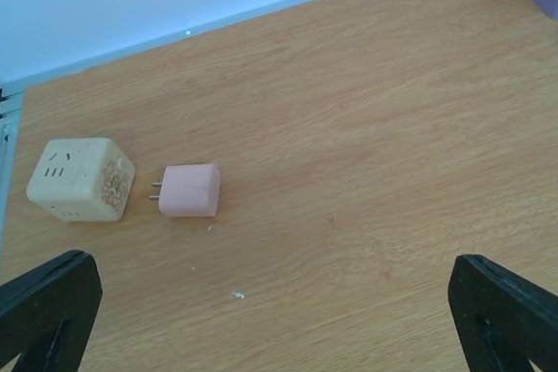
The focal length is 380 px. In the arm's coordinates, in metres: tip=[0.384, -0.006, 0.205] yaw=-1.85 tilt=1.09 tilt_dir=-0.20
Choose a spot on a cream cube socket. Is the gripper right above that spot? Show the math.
Cream cube socket: pixel (82, 177)
Spot straight below the gripper: (314, 361)
Error right in the picture ≈ -0.169 m
Error up in the picture ≈ 0.117 m
Picture right, in the arm's axes = (cos(yaw), sin(yaw)) = (cos(-1.85), sin(-1.85)) = (-0.276, -0.961)
Picture up, in the arm's axes = (-sin(yaw), cos(yaw)) = (0.961, -0.276)
Move = error right × picture right + error up × picture up = -0.169 × (-0.276, -0.961) + 0.117 × (0.961, -0.276) = (0.159, 0.130) m
Goal = tip + move = (0.384, -0.006) + (0.159, 0.130) = (0.543, 0.124) m
Distance to move = √(0.159² + 0.130²) = 0.205 m
Lined up (within 0.02 m)? 0.205 ≥ 0.02, so no
